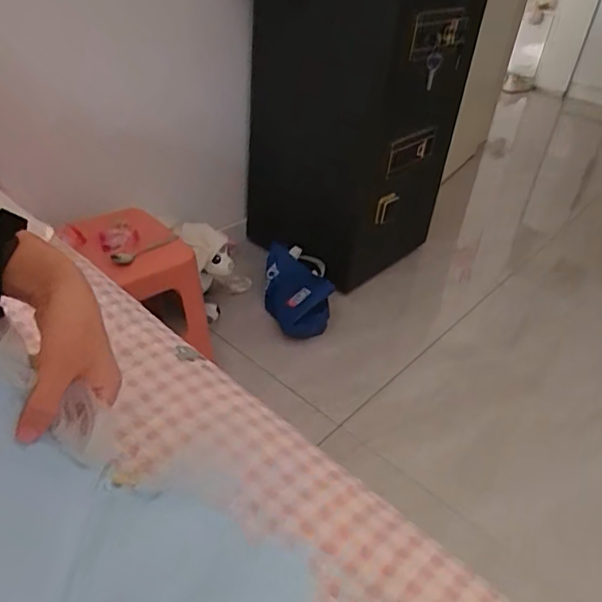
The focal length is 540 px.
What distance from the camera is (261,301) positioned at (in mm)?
1551

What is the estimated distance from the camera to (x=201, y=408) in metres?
0.601

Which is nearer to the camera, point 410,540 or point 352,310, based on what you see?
point 410,540

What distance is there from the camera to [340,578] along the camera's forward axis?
0.469 m

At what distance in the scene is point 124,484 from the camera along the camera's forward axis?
424 mm

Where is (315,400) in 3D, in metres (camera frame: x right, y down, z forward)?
(0.033, 0.231, 1.262)

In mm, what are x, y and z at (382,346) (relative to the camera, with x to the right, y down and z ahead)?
(225, 125, 1483)

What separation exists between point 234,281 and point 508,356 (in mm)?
796

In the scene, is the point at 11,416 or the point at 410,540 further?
the point at 410,540

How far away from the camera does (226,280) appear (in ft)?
5.106

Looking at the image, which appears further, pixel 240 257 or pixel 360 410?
pixel 240 257

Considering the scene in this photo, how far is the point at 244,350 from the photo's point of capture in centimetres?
138.3

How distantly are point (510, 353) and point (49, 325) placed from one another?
136.2 cm

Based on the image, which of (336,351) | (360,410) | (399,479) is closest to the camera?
(399,479)

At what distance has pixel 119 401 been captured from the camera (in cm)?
60.2

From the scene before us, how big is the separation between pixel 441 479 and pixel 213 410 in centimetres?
64.2

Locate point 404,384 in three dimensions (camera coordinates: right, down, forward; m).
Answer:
(0.259, 0.209, 1.352)

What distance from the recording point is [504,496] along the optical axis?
3.466ft

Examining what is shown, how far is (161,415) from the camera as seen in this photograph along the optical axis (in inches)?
23.20

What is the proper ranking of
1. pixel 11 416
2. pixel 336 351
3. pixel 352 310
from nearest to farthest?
1. pixel 11 416
2. pixel 336 351
3. pixel 352 310

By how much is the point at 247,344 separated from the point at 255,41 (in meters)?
0.796

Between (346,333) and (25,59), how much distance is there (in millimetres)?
1285

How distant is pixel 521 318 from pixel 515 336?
0.495 ft
